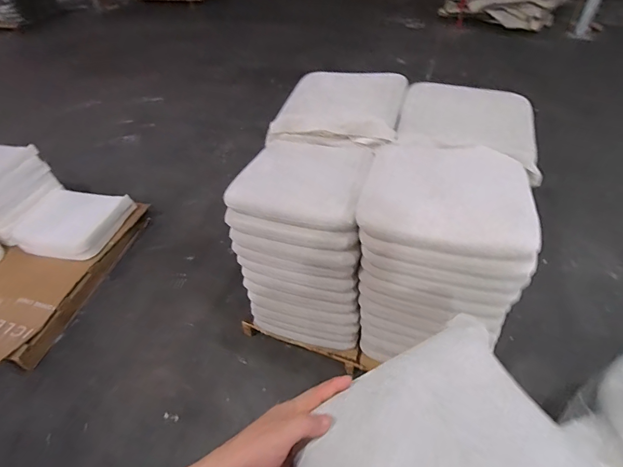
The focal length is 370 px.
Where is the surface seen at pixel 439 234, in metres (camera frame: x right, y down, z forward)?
(0.323, 0.003, 0.931)

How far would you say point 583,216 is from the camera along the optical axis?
6.506 ft

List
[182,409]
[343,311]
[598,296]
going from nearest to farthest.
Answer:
[343,311]
[182,409]
[598,296]

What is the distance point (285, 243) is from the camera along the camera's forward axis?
117.2 cm

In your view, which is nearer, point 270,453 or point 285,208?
point 270,453

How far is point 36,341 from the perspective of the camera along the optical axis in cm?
160.5

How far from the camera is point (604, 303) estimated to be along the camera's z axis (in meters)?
1.76

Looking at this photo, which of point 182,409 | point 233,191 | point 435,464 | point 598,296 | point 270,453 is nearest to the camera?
point 270,453

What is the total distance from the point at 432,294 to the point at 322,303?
40.4cm

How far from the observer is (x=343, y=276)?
1.17 metres

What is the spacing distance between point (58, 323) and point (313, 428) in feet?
5.92

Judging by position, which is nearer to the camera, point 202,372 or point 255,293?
point 255,293

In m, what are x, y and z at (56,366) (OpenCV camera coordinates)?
(-1.128, 0.588, 1.584)

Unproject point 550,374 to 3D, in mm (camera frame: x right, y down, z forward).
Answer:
(934, 554, 1445)

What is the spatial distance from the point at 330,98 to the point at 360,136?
241mm

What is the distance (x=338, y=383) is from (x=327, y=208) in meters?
0.66

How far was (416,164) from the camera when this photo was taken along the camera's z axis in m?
1.10

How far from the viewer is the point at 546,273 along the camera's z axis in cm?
190.1

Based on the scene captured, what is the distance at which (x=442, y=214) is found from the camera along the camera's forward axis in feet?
3.11

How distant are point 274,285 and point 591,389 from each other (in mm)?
1200

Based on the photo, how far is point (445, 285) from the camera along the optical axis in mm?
1025

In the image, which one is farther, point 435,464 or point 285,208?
point 285,208

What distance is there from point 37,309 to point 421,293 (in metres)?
1.74
